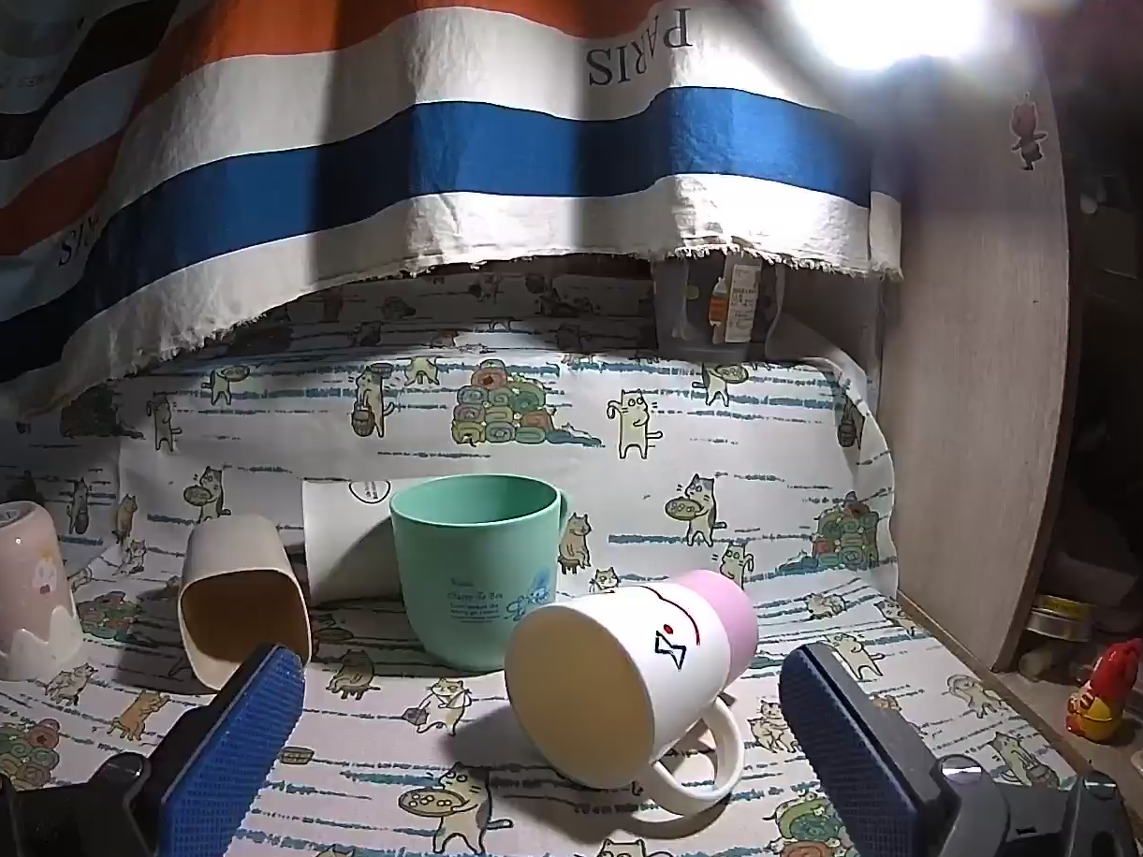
(1) Which arrow key, right or left, moves a cursor on this image from the beige square cup at <239, 589> toward the white cup at <613, 677>?
(1) left
(2) right
Solution: (2) right
(2) Asked which side of the white cup at <613, 677> the beige square cup at <239, 589> is on, which answer would be the truth, left or right?
(1) left
(2) right
Solution: (1) left
(3) Which side, left or right, should the arm veer to deliberately nudge the striped cloth at <166, 95>?
(1) left
(2) right
Solution: (1) left
(4) With two side-by-side cameras at this spot, which would have the bigger pixel offset between views: the beige square cup at <239, 589> or the white cup at <613, 677>?
(1) the white cup
(2) the beige square cup
Solution: (1) the white cup
